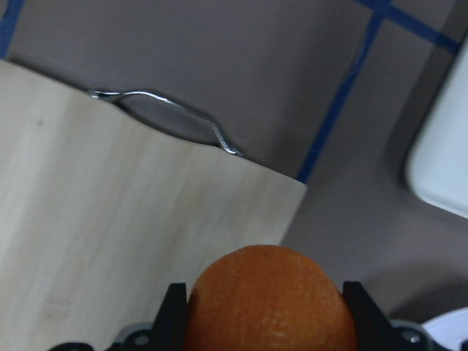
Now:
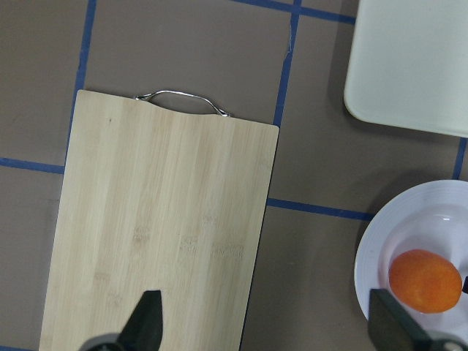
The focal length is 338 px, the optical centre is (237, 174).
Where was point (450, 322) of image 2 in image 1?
out of view
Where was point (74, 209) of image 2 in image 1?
out of view
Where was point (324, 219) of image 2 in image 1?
hidden
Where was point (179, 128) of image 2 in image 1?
[154, 157]
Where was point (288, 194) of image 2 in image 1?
hidden
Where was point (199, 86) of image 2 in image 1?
[200, 97]
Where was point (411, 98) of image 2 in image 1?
out of view
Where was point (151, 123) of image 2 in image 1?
[110, 141]
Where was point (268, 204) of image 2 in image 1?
hidden
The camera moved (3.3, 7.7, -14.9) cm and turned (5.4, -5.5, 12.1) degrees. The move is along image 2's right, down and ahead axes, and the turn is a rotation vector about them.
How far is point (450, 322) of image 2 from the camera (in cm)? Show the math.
Match in image 1: out of view, so can't triangulate
Depth by eye ≈ 43.1 cm
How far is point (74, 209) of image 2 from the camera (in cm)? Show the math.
Match in image 1: out of view, so can't triangulate
Depth by eye ≈ 40.3 cm
